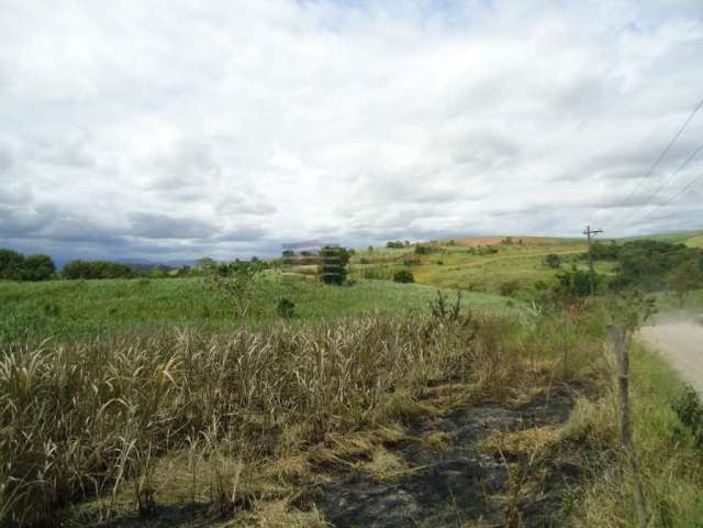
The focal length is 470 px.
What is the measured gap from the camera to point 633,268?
3941cm

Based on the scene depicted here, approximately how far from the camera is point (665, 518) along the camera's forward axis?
3.38 meters

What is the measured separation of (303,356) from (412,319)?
13.5ft

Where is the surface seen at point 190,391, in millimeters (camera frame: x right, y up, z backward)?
(-1991, -1569, -5832)

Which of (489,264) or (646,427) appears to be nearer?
(646,427)

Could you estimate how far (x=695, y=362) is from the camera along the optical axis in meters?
11.4

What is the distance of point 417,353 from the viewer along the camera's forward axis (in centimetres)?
920

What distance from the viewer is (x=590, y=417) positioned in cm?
598

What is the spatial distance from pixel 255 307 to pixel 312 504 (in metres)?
17.1

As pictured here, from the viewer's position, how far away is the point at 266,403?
6.12 m

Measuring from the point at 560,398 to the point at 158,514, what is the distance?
6.60 m

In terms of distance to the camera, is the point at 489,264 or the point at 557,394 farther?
the point at 489,264

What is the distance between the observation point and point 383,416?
21.5ft

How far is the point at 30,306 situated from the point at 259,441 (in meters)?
21.0

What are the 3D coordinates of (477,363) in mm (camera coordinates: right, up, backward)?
(2451, -1937, -9188)

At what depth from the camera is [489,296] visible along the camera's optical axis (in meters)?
37.9

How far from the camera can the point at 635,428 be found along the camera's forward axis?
5223 millimetres

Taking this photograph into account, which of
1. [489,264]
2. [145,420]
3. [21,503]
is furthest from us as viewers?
[489,264]

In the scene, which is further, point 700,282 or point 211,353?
point 700,282

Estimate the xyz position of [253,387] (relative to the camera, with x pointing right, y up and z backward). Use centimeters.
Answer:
(-123, -155, -590)

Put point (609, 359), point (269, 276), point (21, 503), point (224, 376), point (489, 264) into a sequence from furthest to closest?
point (489, 264)
point (269, 276)
point (609, 359)
point (224, 376)
point (21, 503)

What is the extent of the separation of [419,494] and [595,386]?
539 cm

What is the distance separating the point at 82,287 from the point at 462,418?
78.6 feet
